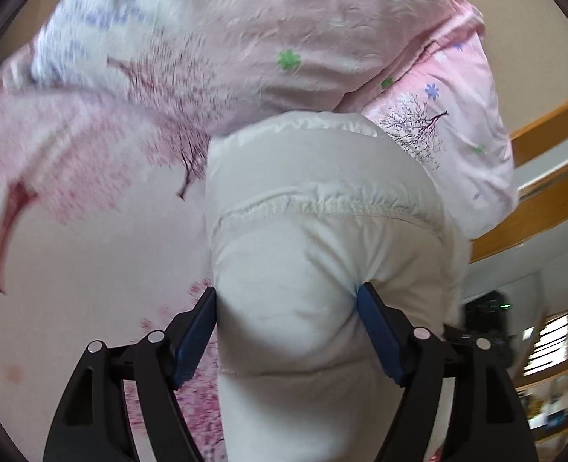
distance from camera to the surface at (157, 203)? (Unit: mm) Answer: Approximately 184 millimetres
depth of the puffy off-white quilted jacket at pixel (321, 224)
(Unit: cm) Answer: Approximately 11.1 centimetres
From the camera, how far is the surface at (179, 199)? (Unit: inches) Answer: Approximately 7.8 inches
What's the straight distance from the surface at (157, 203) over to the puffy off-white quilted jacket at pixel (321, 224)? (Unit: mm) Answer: Approximately 152 millimetres
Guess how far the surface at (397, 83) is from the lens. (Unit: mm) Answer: Approximately 260 millimetres
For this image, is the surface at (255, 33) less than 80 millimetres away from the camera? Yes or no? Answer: No
